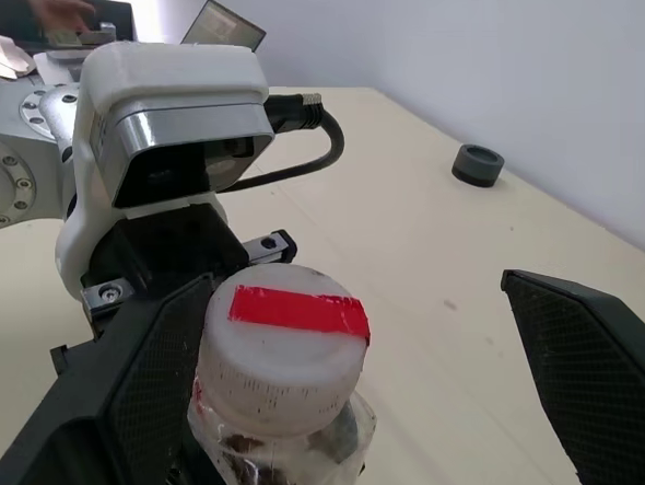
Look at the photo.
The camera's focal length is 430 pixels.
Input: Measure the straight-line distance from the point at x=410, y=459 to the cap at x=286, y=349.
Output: 20.4 cm
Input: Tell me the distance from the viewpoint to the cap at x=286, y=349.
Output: 9.4 cm
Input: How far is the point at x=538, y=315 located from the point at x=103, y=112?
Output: 10.9 cm
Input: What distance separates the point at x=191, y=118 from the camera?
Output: 10.6 cm
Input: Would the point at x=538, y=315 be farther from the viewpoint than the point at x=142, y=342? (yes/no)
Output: yes
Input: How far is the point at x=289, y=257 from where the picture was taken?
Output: 17.6 cm
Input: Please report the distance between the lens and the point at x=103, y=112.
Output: 10.3 cm
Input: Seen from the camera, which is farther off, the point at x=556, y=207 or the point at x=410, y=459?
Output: the point at x=556, y=207
